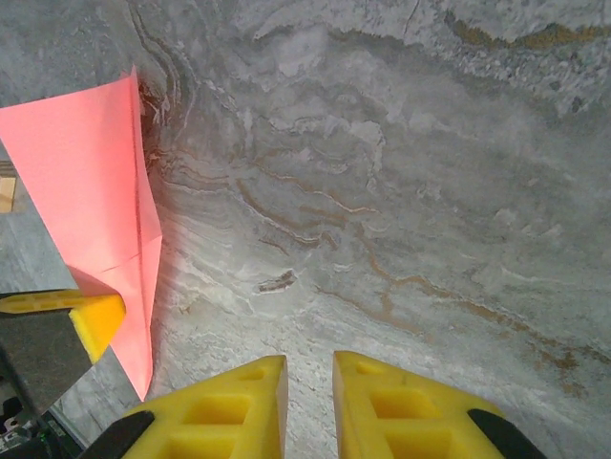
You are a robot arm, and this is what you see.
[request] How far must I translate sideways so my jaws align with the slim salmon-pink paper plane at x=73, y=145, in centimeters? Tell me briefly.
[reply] 12.5 centimetres left, roughly.
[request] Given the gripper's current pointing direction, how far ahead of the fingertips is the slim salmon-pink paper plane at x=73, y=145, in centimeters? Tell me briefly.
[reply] The slim salmon-pink paper plane at x=73, y=145: 12.8 centimetres.
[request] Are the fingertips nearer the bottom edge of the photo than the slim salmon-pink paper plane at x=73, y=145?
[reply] Yes.
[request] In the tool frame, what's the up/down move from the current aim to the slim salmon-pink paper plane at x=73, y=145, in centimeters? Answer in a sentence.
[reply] That's 2.8 centimetres up, gripper frame.
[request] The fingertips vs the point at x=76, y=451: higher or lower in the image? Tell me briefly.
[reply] In the image, the fingertips appear higher than the point at x=76, y=451.
